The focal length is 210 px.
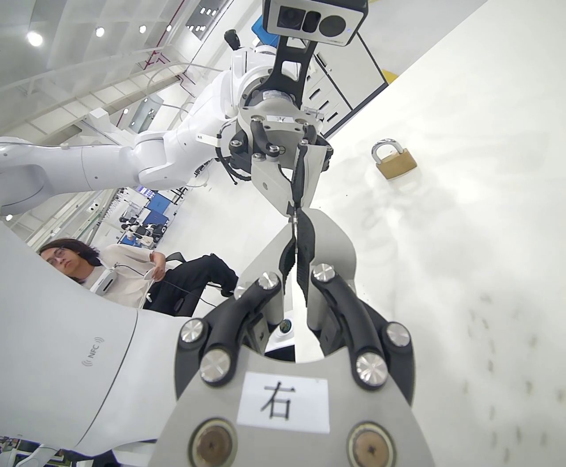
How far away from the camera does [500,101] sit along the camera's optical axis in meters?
0.238

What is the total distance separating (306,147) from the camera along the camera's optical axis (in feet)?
0.516

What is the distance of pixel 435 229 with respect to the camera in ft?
0.738

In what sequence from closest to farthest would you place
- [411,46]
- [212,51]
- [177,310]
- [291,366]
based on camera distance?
[291,366] → [177,310] → [411,46] → [212,51]

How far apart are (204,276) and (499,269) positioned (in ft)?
4.951

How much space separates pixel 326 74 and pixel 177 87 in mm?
5093

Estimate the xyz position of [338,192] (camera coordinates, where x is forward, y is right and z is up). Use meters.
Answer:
(0.394, 0.101, 0.054)

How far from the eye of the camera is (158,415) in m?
0.270

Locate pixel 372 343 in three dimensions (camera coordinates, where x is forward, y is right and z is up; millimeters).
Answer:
(63, 27, -37)

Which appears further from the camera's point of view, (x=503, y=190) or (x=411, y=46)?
(x=411, y=46)

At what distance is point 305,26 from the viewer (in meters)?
0.143

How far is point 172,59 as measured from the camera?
4976mm

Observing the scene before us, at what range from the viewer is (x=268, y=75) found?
0.221 meters

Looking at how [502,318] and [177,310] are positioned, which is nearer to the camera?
[502,318]

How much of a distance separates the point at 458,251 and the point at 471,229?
2.6cm

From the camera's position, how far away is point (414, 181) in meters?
0.279

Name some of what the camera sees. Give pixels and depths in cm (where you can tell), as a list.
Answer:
- key [294, 219]
- brass padlock [395, 158]: 29.0 cm
